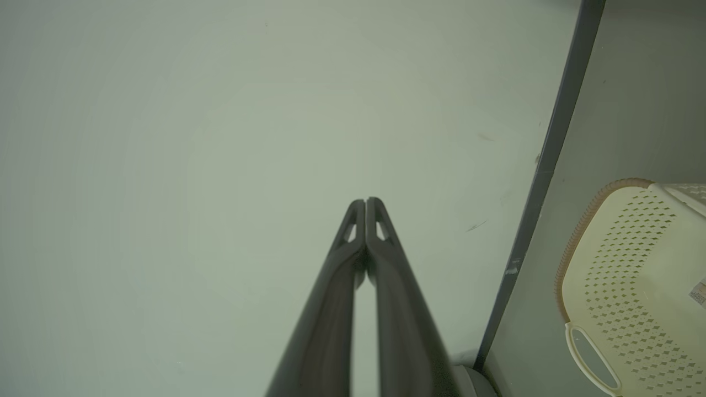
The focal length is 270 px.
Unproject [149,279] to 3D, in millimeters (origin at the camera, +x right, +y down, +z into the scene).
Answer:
(-476, 202, 635)

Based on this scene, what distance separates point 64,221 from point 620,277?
102.2 cm

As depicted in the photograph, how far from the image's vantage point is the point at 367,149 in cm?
56.3

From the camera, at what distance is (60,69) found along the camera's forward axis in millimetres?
395

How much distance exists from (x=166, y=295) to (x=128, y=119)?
0.440m

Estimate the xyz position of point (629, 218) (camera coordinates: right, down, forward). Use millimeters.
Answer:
(382, 34, 366)

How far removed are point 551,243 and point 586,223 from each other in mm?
332

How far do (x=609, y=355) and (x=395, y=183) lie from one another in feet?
1.483

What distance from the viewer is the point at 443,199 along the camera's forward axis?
2.142 feet

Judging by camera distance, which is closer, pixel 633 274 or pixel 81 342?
pixel 633 274

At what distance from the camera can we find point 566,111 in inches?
21.45

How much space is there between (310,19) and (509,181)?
0.538 m

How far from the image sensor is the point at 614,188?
336mm

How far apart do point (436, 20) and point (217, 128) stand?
40.9 cm

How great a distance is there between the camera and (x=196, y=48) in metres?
0.411

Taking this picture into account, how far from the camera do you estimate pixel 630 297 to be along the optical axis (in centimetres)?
43.3

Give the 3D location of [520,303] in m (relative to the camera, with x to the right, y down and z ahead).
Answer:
(0.518, 0.337, 0.834)

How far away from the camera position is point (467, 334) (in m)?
1.025

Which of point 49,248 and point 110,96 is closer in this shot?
point 110,96

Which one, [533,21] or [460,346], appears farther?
[460,346]

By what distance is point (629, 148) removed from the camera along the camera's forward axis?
44.5 cm

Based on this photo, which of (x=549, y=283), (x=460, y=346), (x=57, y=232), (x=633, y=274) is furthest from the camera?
(x=460, y=346)

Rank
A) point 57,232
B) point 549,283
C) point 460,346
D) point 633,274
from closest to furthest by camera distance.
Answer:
point 633,274 → point 57,232 → point 549,283 → point 460,346
